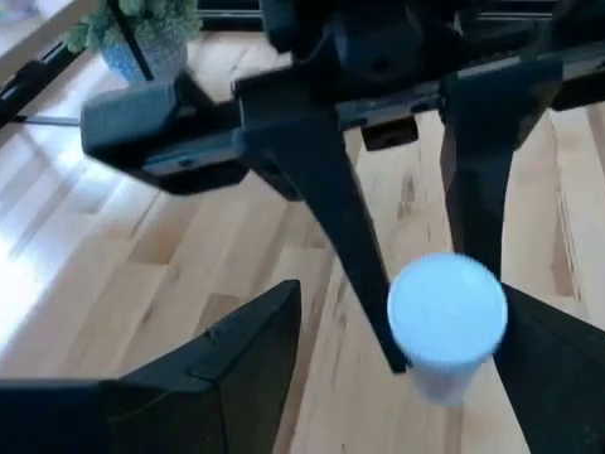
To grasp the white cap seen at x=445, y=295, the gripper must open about 2.6 cm.
